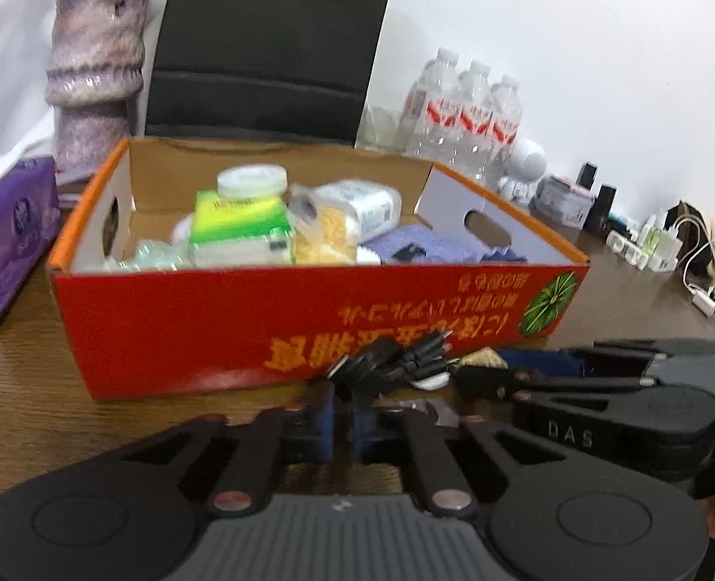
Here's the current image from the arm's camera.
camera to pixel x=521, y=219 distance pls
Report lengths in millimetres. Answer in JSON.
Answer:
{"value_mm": 308}
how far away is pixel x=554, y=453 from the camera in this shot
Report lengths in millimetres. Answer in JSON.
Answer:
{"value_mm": 71}
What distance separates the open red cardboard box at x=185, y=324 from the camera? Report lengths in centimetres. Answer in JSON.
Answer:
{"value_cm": 13.1}
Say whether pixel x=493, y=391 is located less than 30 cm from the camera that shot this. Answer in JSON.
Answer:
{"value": true}
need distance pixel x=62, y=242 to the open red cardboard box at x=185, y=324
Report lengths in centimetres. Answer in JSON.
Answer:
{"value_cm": 6.4}
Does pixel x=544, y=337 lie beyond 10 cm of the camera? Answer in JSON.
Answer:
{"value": true}
